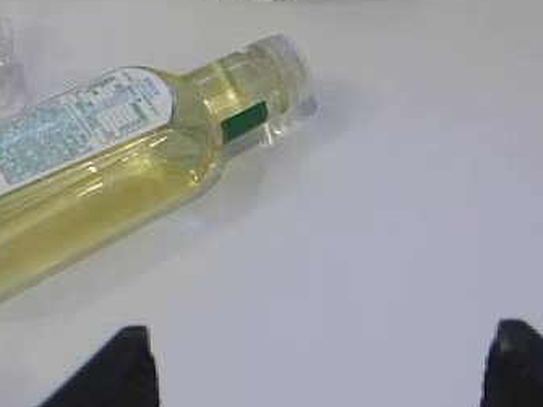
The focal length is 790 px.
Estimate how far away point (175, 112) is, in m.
0.372
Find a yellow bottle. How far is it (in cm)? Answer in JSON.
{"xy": [25, 197], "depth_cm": 34.0}
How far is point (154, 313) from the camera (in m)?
0.373
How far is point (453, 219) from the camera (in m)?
0.409
